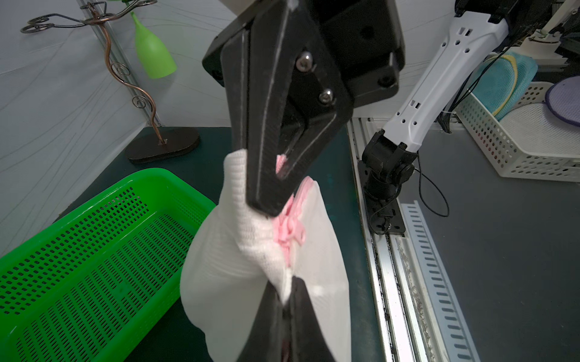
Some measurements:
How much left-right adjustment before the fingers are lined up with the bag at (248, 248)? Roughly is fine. 15 mm left
